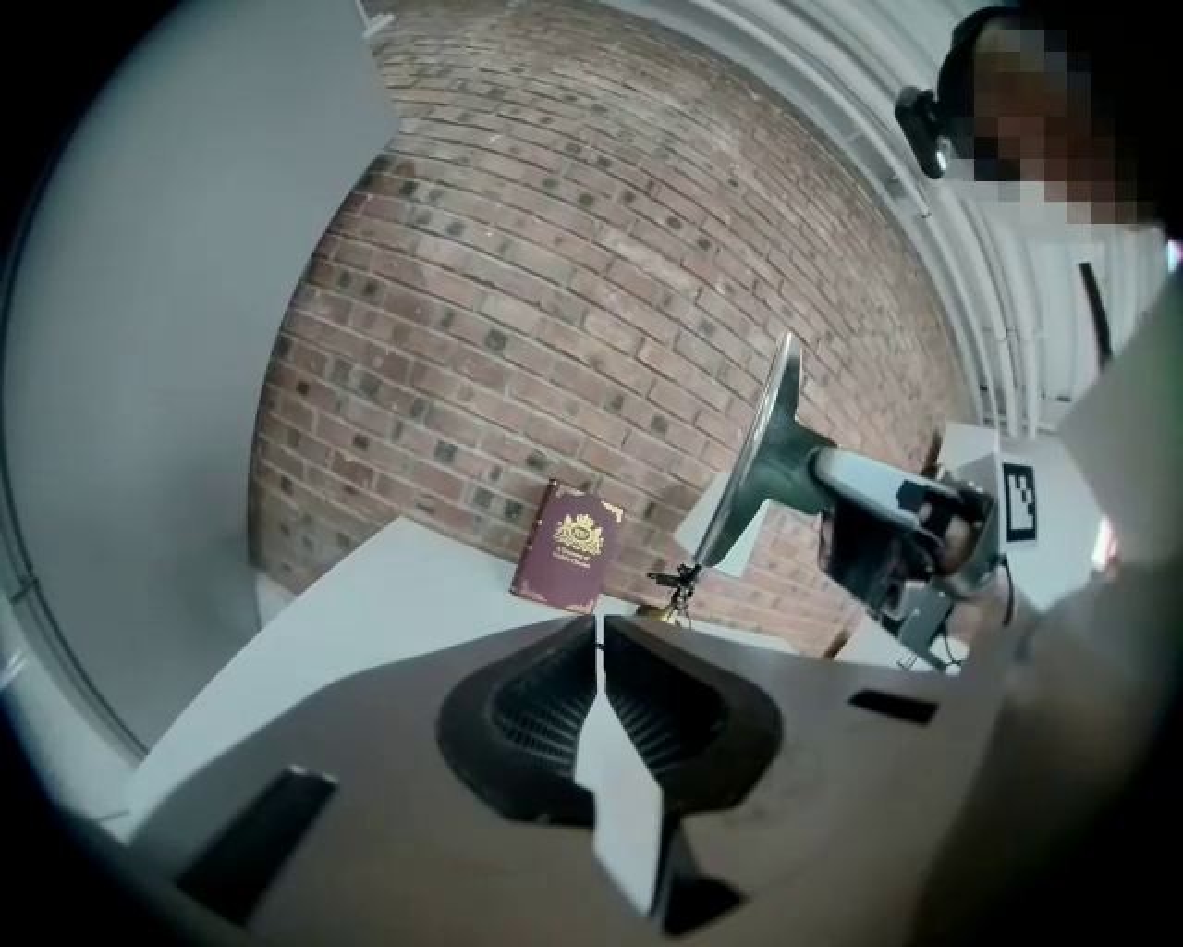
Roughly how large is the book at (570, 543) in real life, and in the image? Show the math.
Physical size ≈ 21.7 cm
Endpoints: (549, 603), (589, 494)
Size in pixels = √((589 − 549)² + (603 − 494)²) = 116 px
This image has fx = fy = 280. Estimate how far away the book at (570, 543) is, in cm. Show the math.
Depth = focal length × physical size ÷ size in pixels = 280 × 21.7 ÷ 116 = 52.4 cm
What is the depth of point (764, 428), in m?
0.172
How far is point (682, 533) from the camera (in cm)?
52.6
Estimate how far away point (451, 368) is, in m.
0.475
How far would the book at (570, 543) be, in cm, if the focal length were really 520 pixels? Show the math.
Depth = focal length × physical size ÷ size in pixels = 520 × 21.7 ÷ 116 = 97.3 cm
